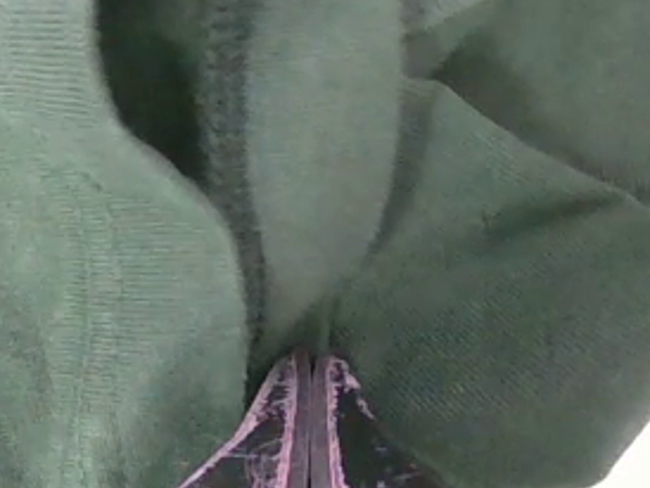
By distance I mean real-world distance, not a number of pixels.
Based on this photo, what's the distance between pixel (615, 408) and pixel (371, 306)?
I'd say 1.5 inches.

What is the distance between the camera and pixel (221, 140)?
It's 5.1 inches away.

Distance between pixel (376, 238) and pixel (74, 212) please
Looks like 1.7 inches.

Straight-line distance, pixel (3, 98) to pixel (221, 140)?
The distance is about 1.3 inches.

